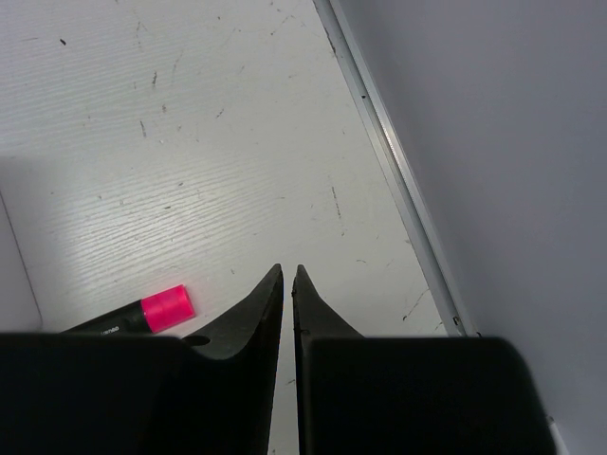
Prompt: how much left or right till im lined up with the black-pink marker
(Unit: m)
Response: Left by 0.104m

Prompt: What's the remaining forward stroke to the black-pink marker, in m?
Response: 0.044m

